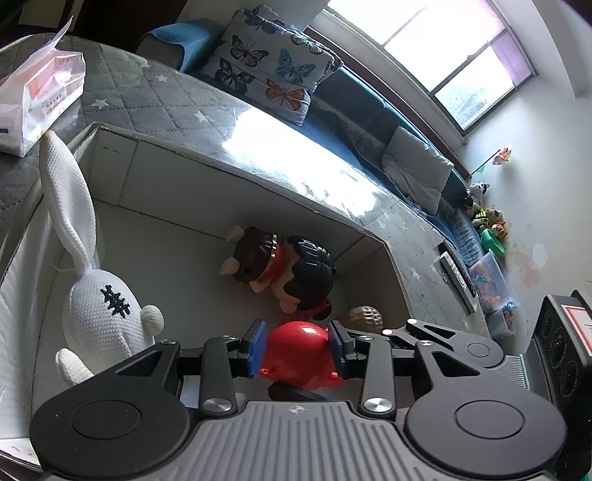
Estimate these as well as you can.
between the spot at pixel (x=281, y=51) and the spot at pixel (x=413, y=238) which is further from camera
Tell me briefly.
That would be the spot at pixel (x=281, y=51).
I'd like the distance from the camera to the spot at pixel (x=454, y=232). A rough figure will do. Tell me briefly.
Looks like 2.07 m.
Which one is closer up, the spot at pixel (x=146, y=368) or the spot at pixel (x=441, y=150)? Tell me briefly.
That would be the spot at pixel (x=146, y=368).
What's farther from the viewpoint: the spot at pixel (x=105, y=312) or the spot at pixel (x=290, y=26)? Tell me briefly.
The spot at pixel (x=290, y=26) is further away.
